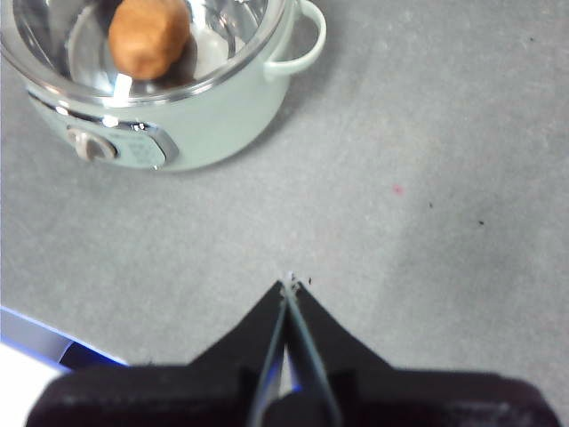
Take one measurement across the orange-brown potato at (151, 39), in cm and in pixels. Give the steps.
True size ≈ 6.9 cm
Edges: (108, 39), (188, 39)
Size in pixels = 188 - 108 = 80 px
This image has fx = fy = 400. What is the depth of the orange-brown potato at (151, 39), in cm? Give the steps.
Depth = focal length * true size / size in pixels = 400 * 6.9 / 80 = 34.5 cm
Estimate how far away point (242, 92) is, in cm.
32.2
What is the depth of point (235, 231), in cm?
40.4
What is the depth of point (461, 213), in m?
0.418
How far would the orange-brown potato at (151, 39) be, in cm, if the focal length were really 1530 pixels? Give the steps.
Depth = focal length * true size / size in pixels = 1530 * 6.9 / 80 = 132.0 cm
